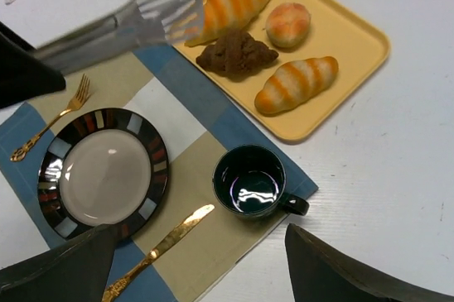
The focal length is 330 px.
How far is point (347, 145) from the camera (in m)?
0.46
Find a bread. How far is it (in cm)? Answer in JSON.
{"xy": [298, 80], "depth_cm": 45.6}
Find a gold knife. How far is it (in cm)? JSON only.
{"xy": [114, 290], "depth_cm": 48.1}
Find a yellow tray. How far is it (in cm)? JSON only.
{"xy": [340, 35], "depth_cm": 49.3}
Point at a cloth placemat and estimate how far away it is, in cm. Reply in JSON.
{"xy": [152, 82], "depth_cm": 54.4}
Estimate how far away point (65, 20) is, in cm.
61.8
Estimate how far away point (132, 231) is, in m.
0.47
